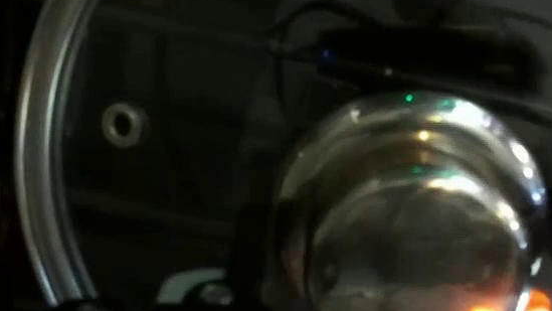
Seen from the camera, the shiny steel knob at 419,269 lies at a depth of 0.150 m.
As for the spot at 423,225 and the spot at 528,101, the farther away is the spot at 528,101.
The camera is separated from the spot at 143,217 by 0.200 m.
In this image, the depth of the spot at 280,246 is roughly 0.165 m.
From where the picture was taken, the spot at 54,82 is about 0.185 m away.
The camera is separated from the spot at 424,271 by 0.150 m.
